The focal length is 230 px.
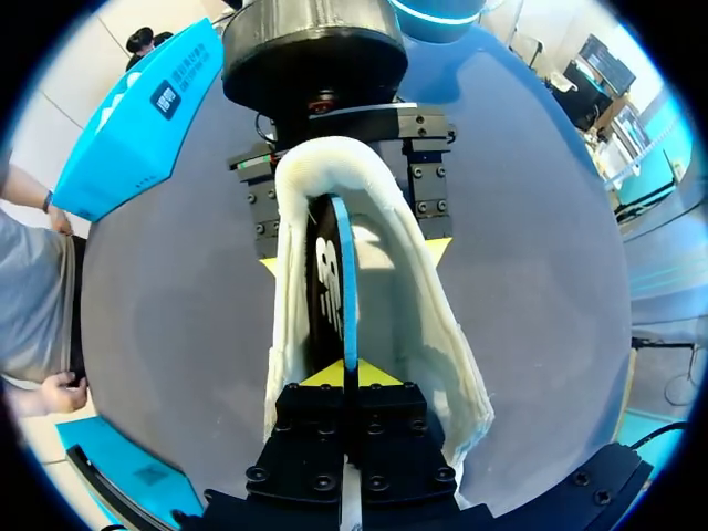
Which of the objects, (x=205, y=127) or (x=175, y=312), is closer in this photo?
(x=175, y=312)

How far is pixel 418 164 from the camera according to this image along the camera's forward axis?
117 mm

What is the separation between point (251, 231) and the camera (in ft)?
0.661

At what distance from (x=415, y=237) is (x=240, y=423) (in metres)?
0.219

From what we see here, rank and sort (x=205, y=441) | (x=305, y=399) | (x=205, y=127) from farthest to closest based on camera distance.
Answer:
(x=205, y=127)
(x=205, y=441)
(x=305, y=399)

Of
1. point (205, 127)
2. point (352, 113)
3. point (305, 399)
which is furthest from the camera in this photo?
point (205, 127)

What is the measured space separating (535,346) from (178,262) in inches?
14.63

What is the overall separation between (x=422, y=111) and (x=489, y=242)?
0.134 metres

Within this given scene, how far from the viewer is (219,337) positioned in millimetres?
186

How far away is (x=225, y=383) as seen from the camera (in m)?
0.178

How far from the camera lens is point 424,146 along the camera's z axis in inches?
4.20

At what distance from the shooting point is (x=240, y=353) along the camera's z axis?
0.182 m

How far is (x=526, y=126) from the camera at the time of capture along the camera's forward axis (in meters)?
0.203

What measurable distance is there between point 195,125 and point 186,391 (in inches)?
14.45

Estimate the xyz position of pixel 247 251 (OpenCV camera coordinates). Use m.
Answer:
(-0.096, -0.018, 0.198)

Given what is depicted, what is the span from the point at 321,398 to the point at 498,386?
170 mm

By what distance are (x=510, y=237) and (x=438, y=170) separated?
4.76 inches

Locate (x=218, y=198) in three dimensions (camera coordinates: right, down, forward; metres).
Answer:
(-0.144, -0.078, 0.213)

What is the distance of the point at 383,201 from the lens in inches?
3.61

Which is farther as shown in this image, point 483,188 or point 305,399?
point 483,188

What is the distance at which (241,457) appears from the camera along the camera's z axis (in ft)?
0.530

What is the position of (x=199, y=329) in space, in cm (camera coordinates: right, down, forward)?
(-14.9, 5.7, 18.9)

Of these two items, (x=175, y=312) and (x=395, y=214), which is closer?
(x=395, y=214)
